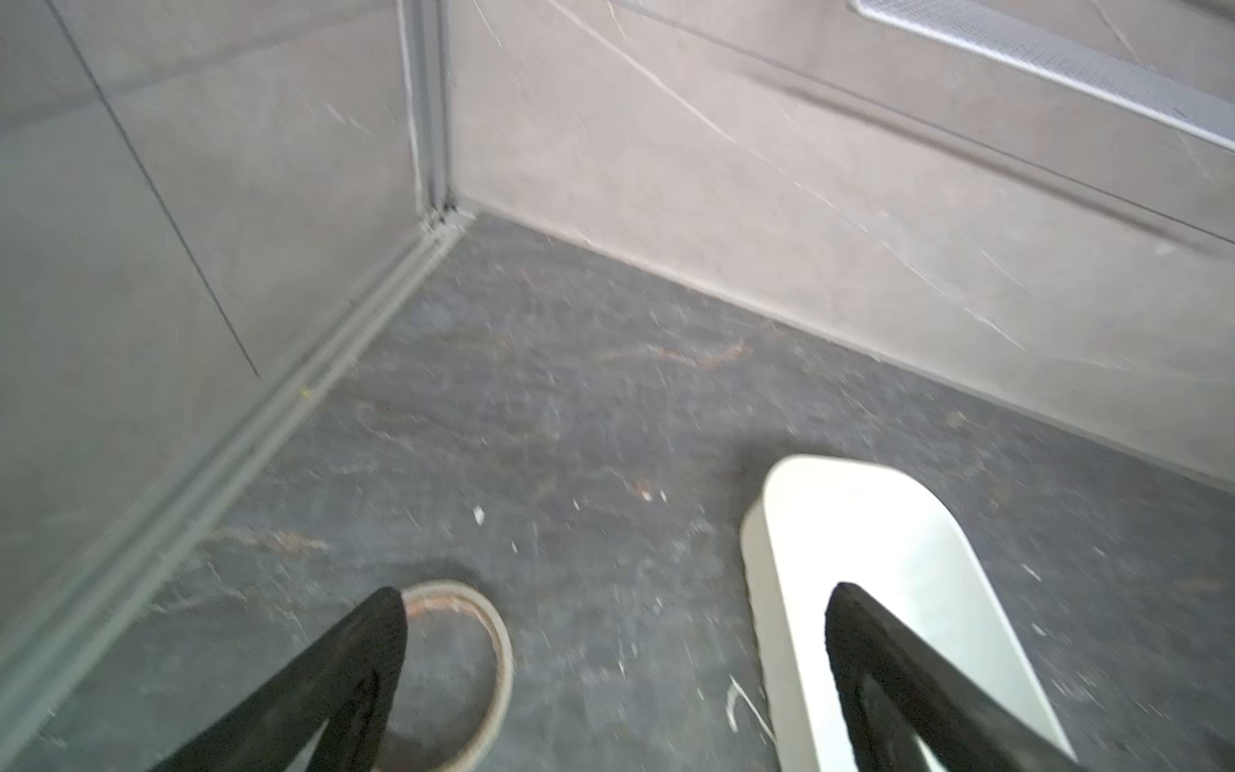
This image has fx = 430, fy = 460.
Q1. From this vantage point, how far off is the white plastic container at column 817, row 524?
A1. approx. 36.5 centimetres

